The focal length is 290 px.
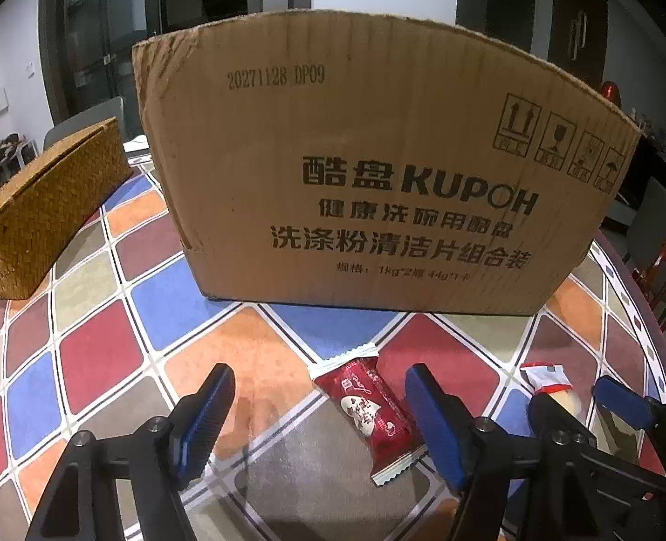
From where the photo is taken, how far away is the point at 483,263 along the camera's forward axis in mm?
134

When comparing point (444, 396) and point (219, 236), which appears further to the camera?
point (219, 236)

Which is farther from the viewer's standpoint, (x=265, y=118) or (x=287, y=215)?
(x=287, y=215)

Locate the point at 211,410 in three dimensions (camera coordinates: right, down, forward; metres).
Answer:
(-0.041, 0.047, 0.083)

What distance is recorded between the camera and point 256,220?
0.398 feet

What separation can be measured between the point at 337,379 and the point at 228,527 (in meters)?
0.09

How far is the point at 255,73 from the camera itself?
0.07m

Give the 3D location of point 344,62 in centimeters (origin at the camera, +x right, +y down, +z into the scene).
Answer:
(0.4, -6.6, 7.3)

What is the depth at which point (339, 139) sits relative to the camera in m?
0.09

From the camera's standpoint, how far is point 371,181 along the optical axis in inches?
4.17

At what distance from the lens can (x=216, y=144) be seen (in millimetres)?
94

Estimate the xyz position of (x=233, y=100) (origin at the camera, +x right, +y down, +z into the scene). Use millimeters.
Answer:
(-33, -59, 82)

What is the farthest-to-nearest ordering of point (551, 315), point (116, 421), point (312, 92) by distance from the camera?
point (551, 315), point (116, 421), point (312, 92)

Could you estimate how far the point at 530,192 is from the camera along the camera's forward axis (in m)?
0.10

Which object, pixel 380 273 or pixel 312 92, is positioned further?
pixel 380 273

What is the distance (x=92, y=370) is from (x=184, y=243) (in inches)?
4.18

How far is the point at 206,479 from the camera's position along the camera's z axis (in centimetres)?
9.5

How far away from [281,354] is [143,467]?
10.0 centimetres

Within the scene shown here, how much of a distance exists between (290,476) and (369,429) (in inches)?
1.64

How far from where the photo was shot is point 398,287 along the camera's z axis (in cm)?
15.1

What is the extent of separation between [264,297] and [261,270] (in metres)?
0.02

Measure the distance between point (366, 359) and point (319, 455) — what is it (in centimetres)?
5.1

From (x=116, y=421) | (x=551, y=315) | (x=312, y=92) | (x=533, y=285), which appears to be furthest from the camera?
(x=551, y=315)
